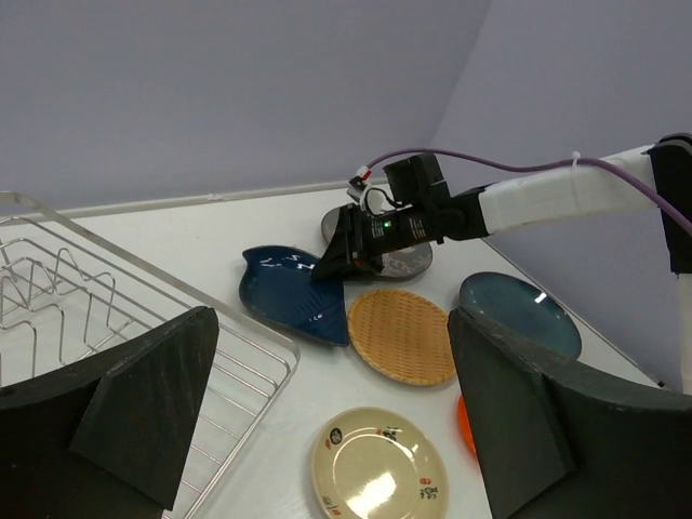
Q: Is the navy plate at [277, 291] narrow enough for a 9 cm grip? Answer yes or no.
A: no
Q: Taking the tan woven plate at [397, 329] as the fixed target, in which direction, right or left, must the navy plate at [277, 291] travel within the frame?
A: right
